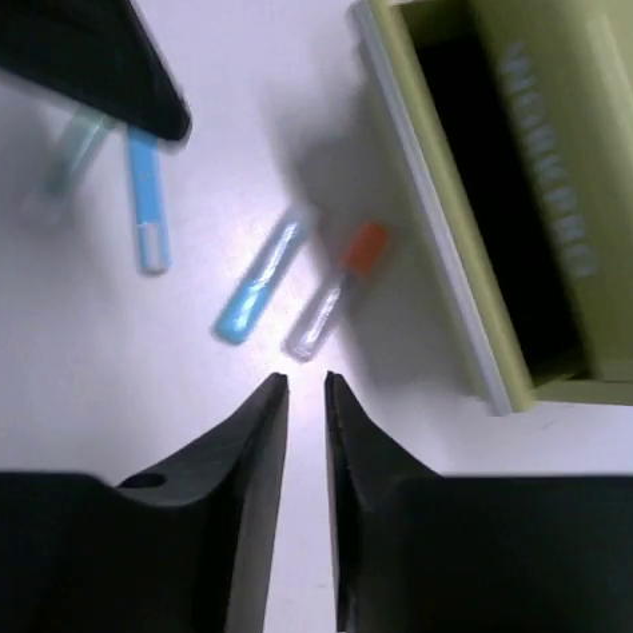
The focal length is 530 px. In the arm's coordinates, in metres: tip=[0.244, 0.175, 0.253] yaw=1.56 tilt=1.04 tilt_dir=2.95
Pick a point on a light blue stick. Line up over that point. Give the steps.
Light blue stick: pixel (257, 279)
Spot straight below the gripper: (222, 391)
Offset right in the picture: about 0.022 m
Offset up in the picture: about 0.084 m
Picture right, in the arm's axes = (cos(yaw), sin(yaw)) = (cos(1.56), sin(1.56)) = (0.011, 1.000)
Picture up, in the arm's axes = (-sin(yaw), cos(yaw)) = (-1.000, 0.011)
Move = offset right * picture right + offset up * picture up = 0.022 * (0.011, 1.000) + 0.084 * (-1.000, 0.011) = (-0.084, 0.023) m
Goal = tip + move = (0.244, 0.175) + (-0.084, 0.023) = (0.160, 0.198) m
Distance to move = sqrt((-0.084)^2 + 0.023^2) = 0.087 m
Lined up before moving (within 0.02 m)? 0.087 >= 0.02, so no
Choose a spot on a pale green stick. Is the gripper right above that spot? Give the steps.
Pale green stick: pixel (67, 158)
Spot straight below the gripper: (222, 391)
Offset right in the picture: about -0.115 m
Offset up in the picture: about 0.162 m
Picture right, in the arm's axes = (cos(yaw), sin(yaw)) = (cos(1.56), sin(1.56)) = (0.011, 1.000)
Picture up, in the arm's axes = (-sin(yaw), cos(yaw)) = (-1.000, 0.011)
Move = offset right * picture right + offset up * picture up = -0.115 * (0.011, 1.000) + 0.162 * (-1.000, 0.011) = (-0.163, -0.113) m
Goal = tip + move = (0.244, 0.175) + (-0.163, -0.113) = (0.081, 0.062) m
Distance to move = sqrt((-0.163)^2 + (-0.113)^2) = 0.198 m
Lined up (within 0.02 m)? 0.198 >= 0.02, so no
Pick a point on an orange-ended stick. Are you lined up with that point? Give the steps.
Orange-ended stick: pixel (335, 286)
Spot straight below the gripper: (222, 391)
Offset right in the picture: about 0.083 m
Offset up in the picture: about 0.082 m
Picture right, in the arm's axes = (cos(yaw), sin(yaw)) = (cos(1.56), sin(1.56)) = (0.011, 1.000)
Picture up, in the arm's axes = (-sin(yaw), cos(yaw)) = (-1.000, 0.011)
Move = offset right * picture right + offset up * picture up = 0.083 * (0.011, 1.000) + 0.082 * (-1.000, 0.011) = (-0.081, 0.084) m
Goal = tip + move = (0.244, 0.175) + (-0.081, 0.084) = (0.163, 0.259) m
Distance to move = sqrt((-0.081)^2 + 0.084^2) = 0.117 m
Lined up (within 0.02 m)? 0.117 >= 0.02, so no
